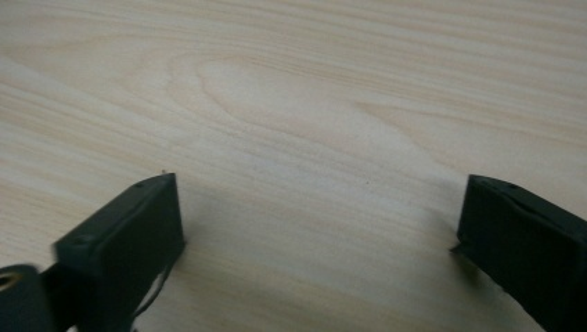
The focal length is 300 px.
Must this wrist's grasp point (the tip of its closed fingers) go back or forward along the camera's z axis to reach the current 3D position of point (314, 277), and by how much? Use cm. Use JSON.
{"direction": "back", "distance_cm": 2.0}

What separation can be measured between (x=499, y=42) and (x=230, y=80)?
122 mm

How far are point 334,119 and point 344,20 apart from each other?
0.187ft

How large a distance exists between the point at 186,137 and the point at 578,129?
15.0 cm

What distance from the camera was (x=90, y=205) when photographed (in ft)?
0.338

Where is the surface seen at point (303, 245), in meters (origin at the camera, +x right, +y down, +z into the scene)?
(0.004, 0.026, 0.097)

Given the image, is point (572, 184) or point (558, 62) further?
point (558, 62)

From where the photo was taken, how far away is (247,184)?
0.106 m

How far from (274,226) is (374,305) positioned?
0.039 m

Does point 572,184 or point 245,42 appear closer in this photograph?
point 572,184

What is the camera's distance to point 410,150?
4.39 inches

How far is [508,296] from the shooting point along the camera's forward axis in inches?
3.54

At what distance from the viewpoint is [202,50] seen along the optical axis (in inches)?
5.26

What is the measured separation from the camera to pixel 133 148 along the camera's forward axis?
0.113 m

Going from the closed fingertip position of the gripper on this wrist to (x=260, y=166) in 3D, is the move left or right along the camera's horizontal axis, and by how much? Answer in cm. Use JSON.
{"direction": "left", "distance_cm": 2.0}

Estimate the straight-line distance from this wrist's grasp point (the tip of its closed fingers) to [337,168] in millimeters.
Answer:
10

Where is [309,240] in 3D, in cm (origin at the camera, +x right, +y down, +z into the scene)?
(0.5, 2.4, 9.8)

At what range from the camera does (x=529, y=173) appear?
0.352 ft

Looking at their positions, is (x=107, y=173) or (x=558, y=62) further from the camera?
(x=558, y=62)

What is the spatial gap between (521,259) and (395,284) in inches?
1.40

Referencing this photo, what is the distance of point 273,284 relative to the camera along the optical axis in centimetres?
9.2

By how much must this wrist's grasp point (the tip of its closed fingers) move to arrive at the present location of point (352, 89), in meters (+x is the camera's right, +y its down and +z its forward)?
(0.016, -0.038, 0.011)

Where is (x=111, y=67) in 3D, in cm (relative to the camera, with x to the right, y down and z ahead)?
(-7.9, -4.3, 13.0)

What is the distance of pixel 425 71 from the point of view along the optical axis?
128mm
